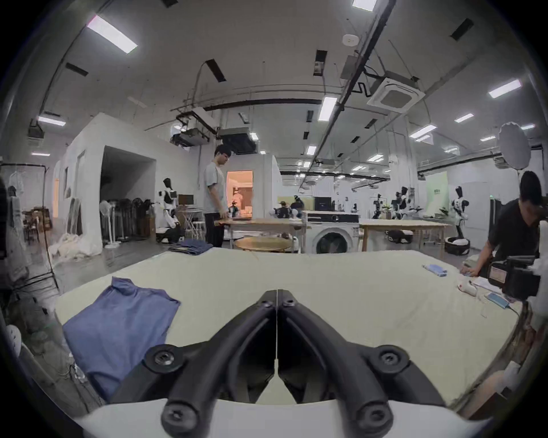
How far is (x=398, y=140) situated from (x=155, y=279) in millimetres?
8112

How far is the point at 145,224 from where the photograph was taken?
3625mm

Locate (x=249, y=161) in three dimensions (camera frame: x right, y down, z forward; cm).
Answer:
(-103.3, -241.4, 640.4)

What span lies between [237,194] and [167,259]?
6141 mm

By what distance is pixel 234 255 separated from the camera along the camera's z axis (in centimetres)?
105.4

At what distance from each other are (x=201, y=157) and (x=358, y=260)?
6.540 m

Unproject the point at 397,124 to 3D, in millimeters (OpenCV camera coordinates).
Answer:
(5270, -4086, 4866)

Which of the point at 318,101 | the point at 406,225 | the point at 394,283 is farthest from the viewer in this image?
the point at 318,101

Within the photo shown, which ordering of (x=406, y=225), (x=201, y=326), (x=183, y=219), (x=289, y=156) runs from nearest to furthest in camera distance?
(x=201, y=326), (x=406, y=225), (x=183, y=219), (x=289, y=156)

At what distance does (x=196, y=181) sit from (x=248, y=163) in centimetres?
224.7

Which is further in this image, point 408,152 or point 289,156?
point 289,156

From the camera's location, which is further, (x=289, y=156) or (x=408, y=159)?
(x=289, y=156)

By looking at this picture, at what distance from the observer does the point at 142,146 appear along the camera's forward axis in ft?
10.652

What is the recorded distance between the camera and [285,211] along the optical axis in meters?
3.025

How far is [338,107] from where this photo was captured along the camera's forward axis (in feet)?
11.242

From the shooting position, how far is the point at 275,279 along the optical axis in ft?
2.308

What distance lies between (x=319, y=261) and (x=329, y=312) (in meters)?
0.538

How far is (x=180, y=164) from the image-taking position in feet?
16.430

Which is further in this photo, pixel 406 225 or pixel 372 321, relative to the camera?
pixel 406 225

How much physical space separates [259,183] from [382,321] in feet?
21.139

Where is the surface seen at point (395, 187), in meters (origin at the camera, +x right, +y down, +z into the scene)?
(5.002, -1.317, 5.457)

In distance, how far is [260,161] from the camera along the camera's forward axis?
638.9cm

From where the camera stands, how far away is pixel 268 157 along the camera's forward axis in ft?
20.981
